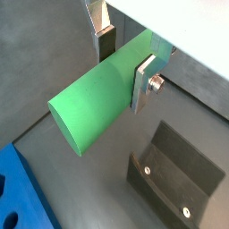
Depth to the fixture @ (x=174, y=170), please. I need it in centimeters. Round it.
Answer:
26 centimeters.
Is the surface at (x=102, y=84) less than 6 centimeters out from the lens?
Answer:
No.
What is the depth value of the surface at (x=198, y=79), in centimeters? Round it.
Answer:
The depth is 33 centimeters.
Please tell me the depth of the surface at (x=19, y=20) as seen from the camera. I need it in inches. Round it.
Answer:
The surface at (x=19, y=20) sits about 12 inches away.
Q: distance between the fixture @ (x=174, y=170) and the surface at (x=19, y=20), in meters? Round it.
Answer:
0.39 meters or so.
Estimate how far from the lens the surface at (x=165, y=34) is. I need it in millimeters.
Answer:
About 71 millimeters.
